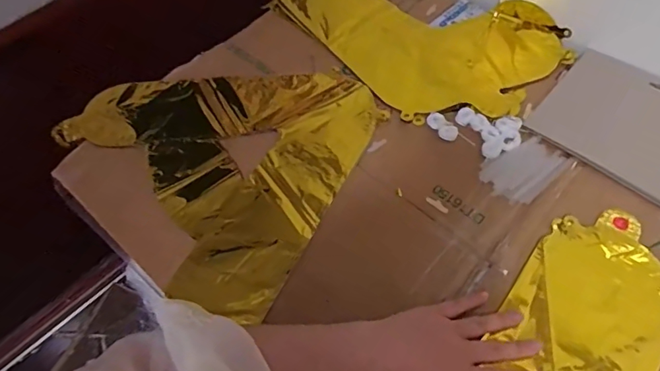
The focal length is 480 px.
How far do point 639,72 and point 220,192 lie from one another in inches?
21.15

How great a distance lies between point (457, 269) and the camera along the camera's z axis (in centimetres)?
48.9

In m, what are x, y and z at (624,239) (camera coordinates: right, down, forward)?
(0.301, 0.056, 0.491)

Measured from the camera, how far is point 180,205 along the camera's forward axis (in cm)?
56.0

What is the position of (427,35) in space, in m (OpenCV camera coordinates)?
(0.139, -0.213, 0.685)

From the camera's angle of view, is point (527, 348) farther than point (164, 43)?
No

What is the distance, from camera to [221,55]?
0.69 m

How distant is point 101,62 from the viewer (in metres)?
1.05

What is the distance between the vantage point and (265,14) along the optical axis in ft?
2.43

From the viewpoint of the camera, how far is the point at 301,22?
72.5cm

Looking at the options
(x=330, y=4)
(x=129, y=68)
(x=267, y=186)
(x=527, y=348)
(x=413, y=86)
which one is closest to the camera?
(x=527, y=348)

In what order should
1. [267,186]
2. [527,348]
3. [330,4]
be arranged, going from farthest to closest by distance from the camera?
[330,4] > [267,186] > [527,348]

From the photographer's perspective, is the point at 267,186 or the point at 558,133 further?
the point at 558,133

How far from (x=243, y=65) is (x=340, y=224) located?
31.1cm

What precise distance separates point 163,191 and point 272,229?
14.5 cm

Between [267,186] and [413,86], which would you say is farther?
[413,86]

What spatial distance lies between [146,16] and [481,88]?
0.76 metres

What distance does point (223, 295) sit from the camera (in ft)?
1.61

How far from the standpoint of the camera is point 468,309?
1.523 ft

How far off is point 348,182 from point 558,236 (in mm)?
230

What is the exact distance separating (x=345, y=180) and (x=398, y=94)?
0.14 m

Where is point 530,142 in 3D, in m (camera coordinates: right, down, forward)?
(0.233, -0.050, 0.558)

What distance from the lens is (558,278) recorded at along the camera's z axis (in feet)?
1.55
